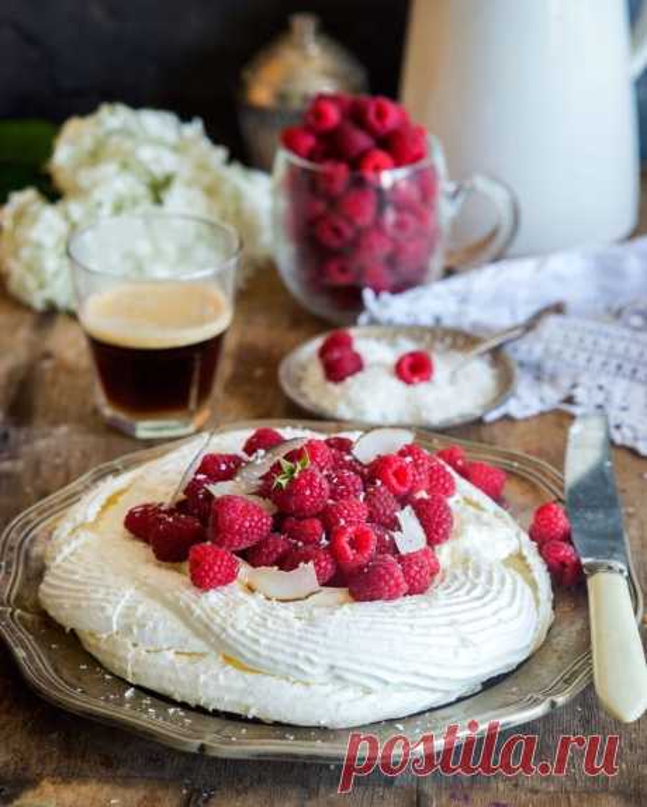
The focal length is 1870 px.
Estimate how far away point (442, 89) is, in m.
0.977
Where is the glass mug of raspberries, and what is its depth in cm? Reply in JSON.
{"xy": [369, 204], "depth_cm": 89.6}
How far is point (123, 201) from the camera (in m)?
0.973
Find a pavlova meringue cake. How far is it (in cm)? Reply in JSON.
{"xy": [289, 601], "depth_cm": 67.0}
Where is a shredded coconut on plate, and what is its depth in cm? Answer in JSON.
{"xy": [398, 395], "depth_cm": 84.7}
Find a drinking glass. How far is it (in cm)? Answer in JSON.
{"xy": [155, 315], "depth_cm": 84.9}
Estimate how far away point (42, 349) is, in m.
0.936
